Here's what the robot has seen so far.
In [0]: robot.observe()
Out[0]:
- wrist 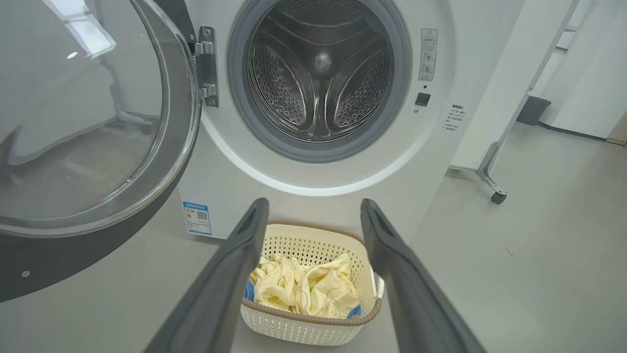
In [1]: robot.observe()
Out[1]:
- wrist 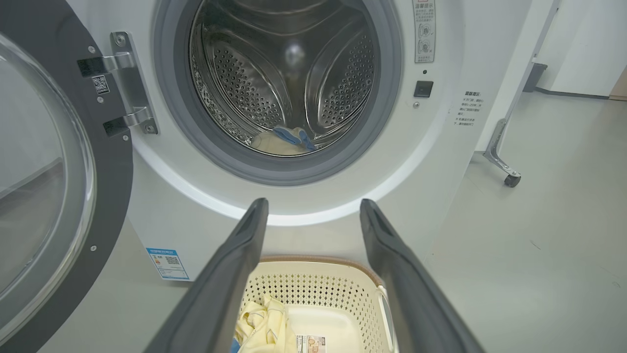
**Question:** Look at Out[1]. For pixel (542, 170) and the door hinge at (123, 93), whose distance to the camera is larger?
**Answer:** Pixel (542, 170) is further away.

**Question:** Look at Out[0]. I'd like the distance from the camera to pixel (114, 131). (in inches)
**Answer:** Maybe 11.4 inches.

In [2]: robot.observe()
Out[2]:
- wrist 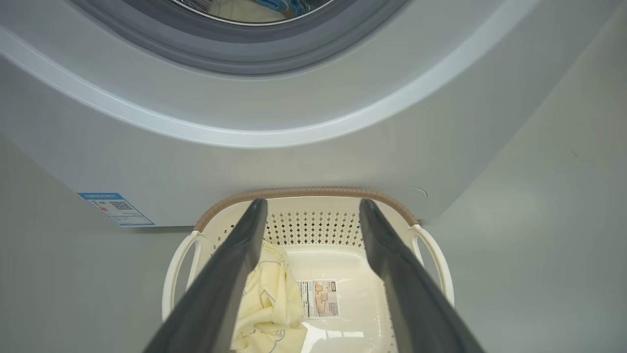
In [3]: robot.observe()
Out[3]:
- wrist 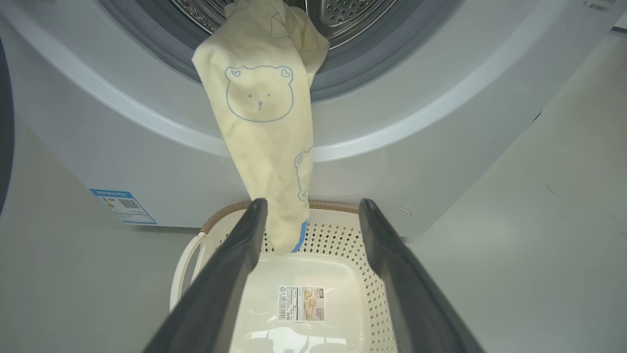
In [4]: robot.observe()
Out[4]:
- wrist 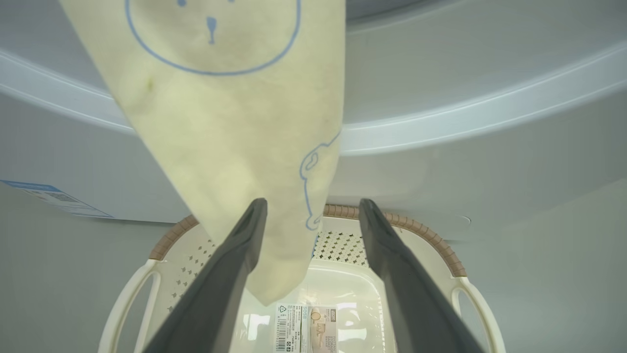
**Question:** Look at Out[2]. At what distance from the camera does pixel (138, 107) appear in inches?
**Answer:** 9.6 inches.

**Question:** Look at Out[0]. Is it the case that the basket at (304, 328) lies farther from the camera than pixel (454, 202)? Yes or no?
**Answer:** no

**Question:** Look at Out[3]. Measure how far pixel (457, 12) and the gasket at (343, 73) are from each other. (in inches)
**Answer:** Roughly 4.3 inches in a straight line.

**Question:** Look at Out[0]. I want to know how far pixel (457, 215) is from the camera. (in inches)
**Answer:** I'd estimate 37.9 inches.

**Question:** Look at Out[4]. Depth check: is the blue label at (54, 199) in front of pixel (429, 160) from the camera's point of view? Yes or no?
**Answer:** no

